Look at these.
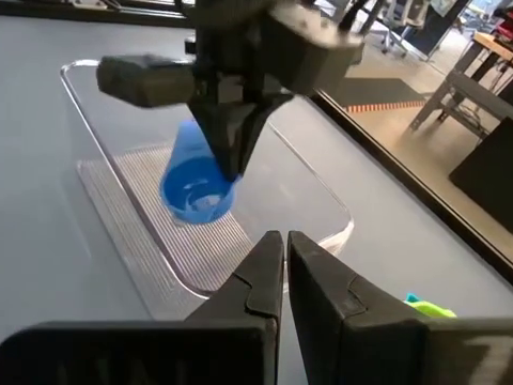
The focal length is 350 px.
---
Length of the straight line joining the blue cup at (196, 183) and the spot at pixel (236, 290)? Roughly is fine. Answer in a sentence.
Between the blue cup at (196, 183) and the spot at pixel (236, 290), the distance is 0.2 meters.
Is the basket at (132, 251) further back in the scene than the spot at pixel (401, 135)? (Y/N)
N
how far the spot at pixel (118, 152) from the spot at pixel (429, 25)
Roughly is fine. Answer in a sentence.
The direct distance between the spot at pixel (118, 152) and the spot at pixel (429, 25) works out to 4.8 meters.
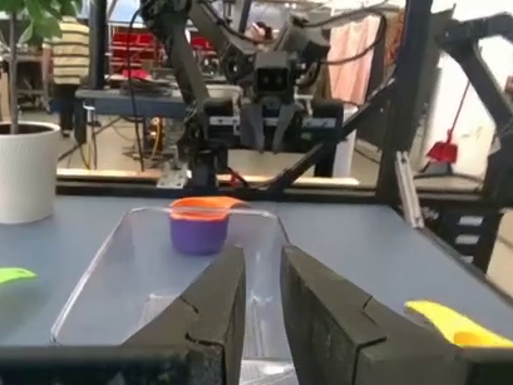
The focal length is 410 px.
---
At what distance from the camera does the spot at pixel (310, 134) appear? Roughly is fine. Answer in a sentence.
The image puts the spot at pixel (310, 134) at a depth of 0.6 meters.
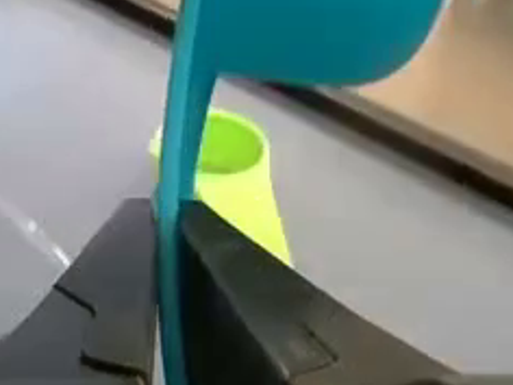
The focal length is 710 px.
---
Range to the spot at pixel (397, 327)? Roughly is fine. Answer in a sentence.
Measured from the camera, the spot at pixel (397, 327) is 0.4 meters away.
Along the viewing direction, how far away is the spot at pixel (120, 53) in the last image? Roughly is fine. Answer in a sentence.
The distance from the camera to the spot at pixel (120, 53) in the last image is 0.6 meters.
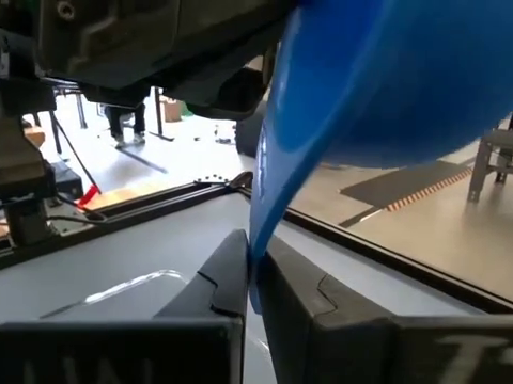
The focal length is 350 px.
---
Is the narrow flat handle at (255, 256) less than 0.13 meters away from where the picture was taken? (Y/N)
Y
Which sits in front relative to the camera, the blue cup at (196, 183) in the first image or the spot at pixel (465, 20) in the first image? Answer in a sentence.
Out of the blue cup at (196, 183) in the first image and the spot at pixel (465, 20) in the first image, closest to the camera is the blue cup at (196, 183) in the first image.
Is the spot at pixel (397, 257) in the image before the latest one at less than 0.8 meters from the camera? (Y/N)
Y
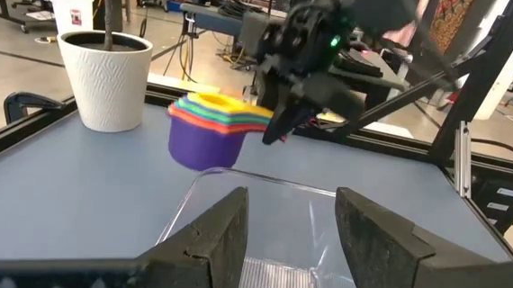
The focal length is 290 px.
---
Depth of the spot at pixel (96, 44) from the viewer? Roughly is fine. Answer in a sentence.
The estimated depth of the spot at pixel (96, 44) from the camera is 0.5 meters.
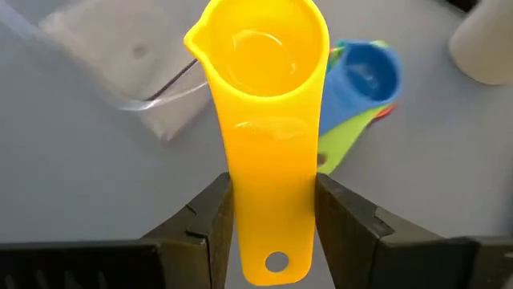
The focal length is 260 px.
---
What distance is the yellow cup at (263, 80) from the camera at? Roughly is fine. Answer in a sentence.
The yellow cup at (263, 80) is at a depth of 0.1 meters.
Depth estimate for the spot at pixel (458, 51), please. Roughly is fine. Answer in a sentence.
The spot at pixel (458, 51) lies at roughly 0.3 meters from the camera.
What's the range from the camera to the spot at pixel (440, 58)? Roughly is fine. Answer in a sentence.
As far as I can tell, the spot at pixel (440, 58) is 0.4 meters from the camera.
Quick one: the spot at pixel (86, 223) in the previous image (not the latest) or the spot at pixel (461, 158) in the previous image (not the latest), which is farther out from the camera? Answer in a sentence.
Measured from the camera, the farther of the spot at pixel (461, 158) in the previous image (not the latest) and the spot at pixel (86, 223) in the previous image (not the latest) is the spot at pixel (461, 158) in the previous image (not the latest).
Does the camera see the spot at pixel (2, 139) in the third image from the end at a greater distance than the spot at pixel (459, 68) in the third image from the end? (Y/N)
Y
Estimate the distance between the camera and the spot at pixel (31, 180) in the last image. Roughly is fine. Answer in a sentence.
The camera sees the spot at pixel (31, 180) in the last image at a depth of 0.2 meters.
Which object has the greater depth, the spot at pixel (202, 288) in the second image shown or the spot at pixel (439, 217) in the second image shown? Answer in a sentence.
Of the spot at pixel (202, 288) in the second image shown and the spot at pixel (439, 217) in the second image shown, the more distant from the viewpoint is the spot at pixel (439, 217) in the second image shown.
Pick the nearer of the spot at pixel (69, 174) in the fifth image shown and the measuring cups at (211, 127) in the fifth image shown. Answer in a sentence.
For the spot at pixel (69, 174) in the fifth image shown versus the measuring cups at (211, 127) in the fifth image shown, closer to the camera is the measuring cups at (211, 127) in the fifth image shown.
